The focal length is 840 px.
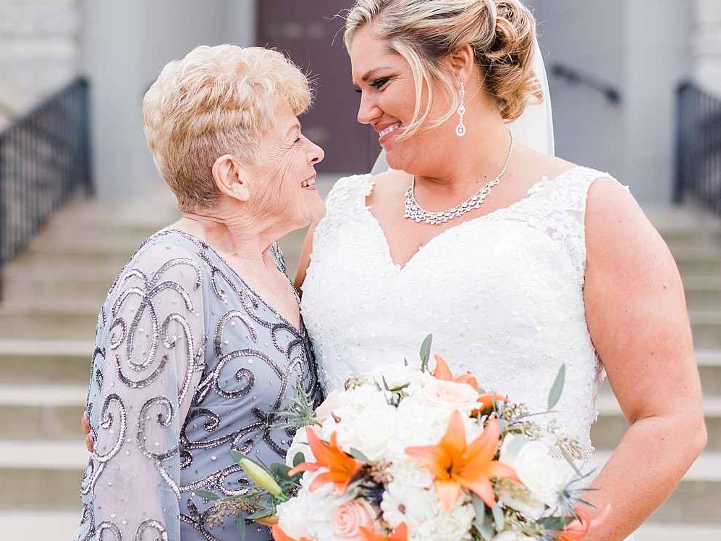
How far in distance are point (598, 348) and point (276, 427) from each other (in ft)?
2.29

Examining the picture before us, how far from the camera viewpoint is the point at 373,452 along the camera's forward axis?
1199 mm

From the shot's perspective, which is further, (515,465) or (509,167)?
(509,167)

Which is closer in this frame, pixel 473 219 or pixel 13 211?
pixel 473 219

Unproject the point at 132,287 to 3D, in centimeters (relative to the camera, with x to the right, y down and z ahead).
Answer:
(-42, 3, 151)

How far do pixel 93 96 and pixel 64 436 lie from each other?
3568 mm

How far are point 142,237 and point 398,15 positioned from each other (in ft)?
15.3

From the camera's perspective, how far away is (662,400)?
1593mm

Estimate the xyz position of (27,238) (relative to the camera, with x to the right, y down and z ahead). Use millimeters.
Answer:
(-2441, -231, 5998)

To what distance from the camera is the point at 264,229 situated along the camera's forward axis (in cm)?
179

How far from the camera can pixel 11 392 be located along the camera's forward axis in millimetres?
4629

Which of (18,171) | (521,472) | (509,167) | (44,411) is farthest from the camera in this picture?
(18,171)

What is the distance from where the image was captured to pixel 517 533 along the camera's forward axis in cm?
120

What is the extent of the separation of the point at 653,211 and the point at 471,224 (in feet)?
18.0

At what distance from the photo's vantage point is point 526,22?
1.91 m

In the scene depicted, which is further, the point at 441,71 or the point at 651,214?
the point at 651,214

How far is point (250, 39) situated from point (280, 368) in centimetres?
743

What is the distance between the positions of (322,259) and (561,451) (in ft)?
2.40

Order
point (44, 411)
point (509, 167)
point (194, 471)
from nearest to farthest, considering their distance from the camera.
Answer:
point (194, 471) → point (509, 167) → point (44, 411)

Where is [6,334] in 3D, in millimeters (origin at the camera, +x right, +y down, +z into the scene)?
(-2239, 405, 5198)

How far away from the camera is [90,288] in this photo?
5562mm

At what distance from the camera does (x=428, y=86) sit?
1.80 m

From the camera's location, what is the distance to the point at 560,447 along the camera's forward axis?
56.6 inches
